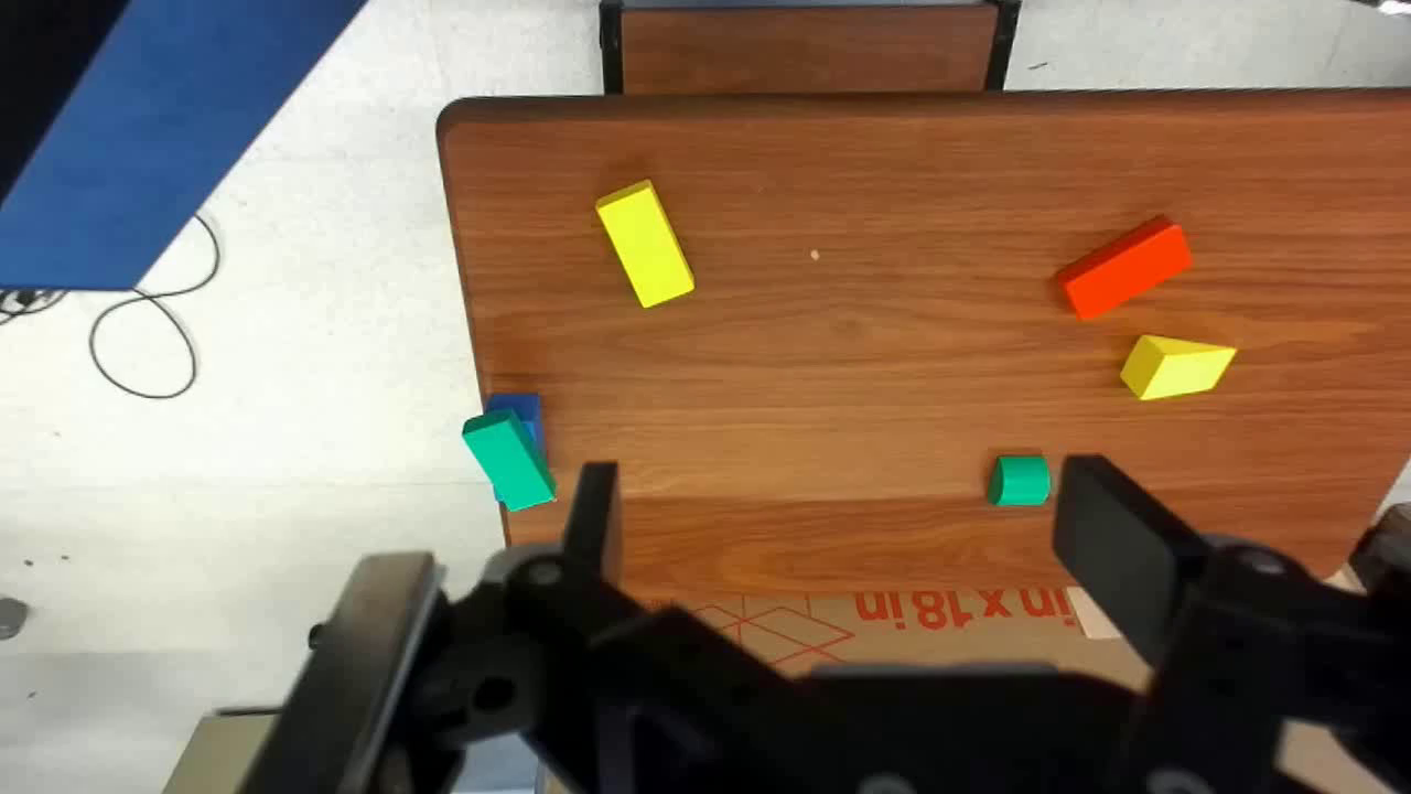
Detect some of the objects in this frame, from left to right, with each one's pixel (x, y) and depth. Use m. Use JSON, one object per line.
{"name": "small green block", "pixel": [520, 476], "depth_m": 0.454}
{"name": "blue block", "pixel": [527, 407], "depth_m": 0.468}
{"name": "yellow rectangular block", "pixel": [634, 218], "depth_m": 0.403}
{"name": "small green block", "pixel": [1023, 480], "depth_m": 0.518}
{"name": "cardboard box", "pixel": [1062, 629], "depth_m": 0.580}
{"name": "red rectangular block", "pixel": [1155, 251], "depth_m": 0.424}
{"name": "yellow rectangular block", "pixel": [1156, 367], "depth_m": 0.455}

